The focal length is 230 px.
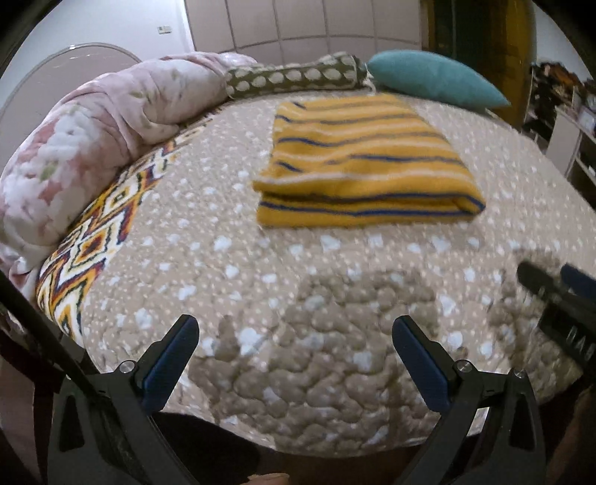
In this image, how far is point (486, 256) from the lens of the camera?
15.4 cm

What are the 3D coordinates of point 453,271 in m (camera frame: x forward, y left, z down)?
(0.150, -0.124, 0.017)

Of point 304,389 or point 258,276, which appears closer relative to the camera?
point 304,389

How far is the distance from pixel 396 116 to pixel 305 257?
0.200 meters

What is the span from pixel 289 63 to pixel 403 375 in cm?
234.6

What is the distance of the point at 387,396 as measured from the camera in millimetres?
110

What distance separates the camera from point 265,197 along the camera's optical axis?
205 millimetres

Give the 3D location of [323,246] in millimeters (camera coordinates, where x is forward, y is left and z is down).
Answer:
(185, -22, -4)

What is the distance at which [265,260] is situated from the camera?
0.183 m

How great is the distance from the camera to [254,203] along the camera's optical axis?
9.30 inches

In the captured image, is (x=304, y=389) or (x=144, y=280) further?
(x=144, y=280)

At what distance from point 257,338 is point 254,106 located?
0.579 meters

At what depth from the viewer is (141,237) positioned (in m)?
0.220

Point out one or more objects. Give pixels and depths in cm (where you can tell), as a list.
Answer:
- dotted bolster (294,75): 50.6 cm
- zigzag-patterned sheet (89,246)
- beige quilted bed (231,208): 23.6 cm
- pink floral duvet (86,149)

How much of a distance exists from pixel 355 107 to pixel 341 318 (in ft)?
0.825

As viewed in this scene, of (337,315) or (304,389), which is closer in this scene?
(304,389)

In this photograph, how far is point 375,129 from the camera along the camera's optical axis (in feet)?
0.698

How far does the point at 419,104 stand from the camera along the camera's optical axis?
1.389 ft
